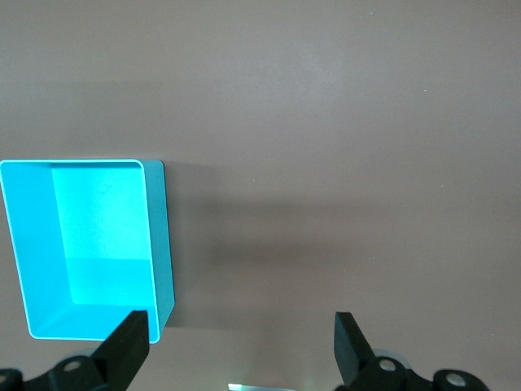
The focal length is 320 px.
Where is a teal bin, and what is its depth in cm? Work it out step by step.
Pixel: (87, 220)
Edges: (85, 159), (89, 339)
Apparent size = sqrt((89 - 85)^2 + (339 - 159)^2) = 180 px
Actual size: about 33.2 cm
Distance = focal length * actual size / apparent size = 320 * 33.2 / 180 = 59.0 cm
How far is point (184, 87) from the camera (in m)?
0.552
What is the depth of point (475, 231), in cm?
56.7
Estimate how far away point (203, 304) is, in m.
0.642
